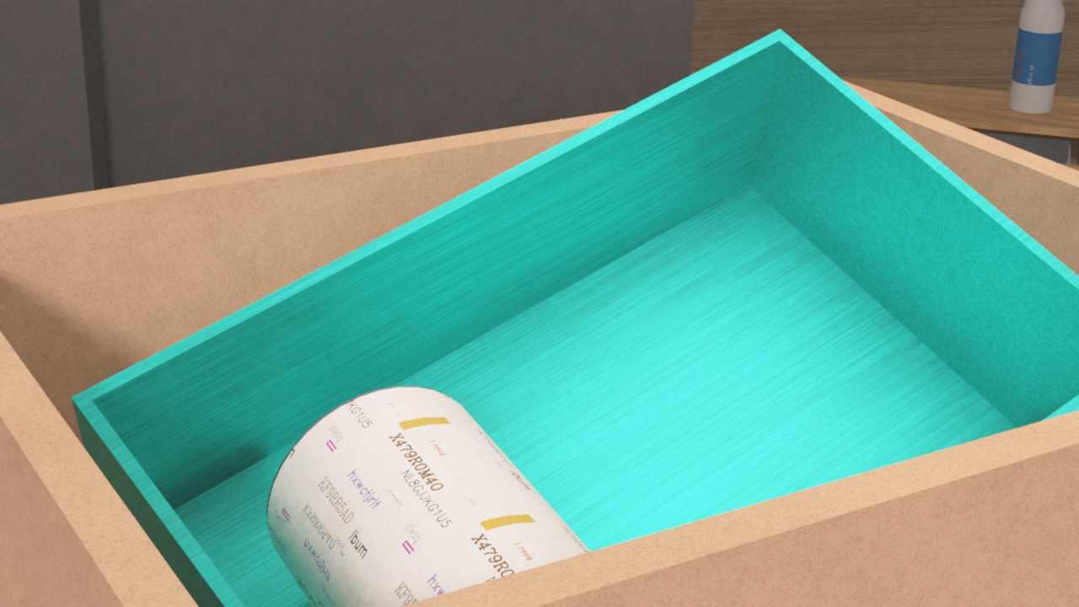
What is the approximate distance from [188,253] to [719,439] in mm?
198

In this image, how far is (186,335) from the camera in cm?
63.1

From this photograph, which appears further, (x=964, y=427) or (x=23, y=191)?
(x=23, y=191)

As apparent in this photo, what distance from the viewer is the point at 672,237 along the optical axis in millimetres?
676

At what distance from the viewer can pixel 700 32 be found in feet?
15.995

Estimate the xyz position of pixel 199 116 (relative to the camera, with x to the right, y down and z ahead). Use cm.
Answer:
(-15.4, -8.4, 79.3)

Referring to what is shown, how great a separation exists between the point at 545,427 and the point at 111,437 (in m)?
0.165

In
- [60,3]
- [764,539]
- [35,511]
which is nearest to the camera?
[764,539]

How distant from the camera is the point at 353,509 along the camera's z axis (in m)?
0.501

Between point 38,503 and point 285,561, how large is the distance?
0.120 metres

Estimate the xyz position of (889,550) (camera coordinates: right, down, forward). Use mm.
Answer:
(85, 60, 425)

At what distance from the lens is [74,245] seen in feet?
1.960

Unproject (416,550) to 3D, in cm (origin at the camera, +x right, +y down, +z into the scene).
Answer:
(-3.4, 6.7, 48.0)

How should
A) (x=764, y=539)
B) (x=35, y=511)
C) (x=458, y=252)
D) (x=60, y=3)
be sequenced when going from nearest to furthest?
(x=764, y=539)
(x=35, y=511)
(x=458, y=252)
(x=60, y=3)

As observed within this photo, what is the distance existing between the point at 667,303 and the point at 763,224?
0.057m

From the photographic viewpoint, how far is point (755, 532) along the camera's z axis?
403 millimetres

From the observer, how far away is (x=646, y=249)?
67.2cm

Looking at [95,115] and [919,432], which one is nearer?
[919,432]

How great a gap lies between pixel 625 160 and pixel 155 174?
0.274 meters

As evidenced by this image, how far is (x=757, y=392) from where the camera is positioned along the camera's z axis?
63.1cm

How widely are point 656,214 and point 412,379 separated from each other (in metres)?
0.114

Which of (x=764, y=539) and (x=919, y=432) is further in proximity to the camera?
(x=919, y=432)

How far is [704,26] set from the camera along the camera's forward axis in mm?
4938
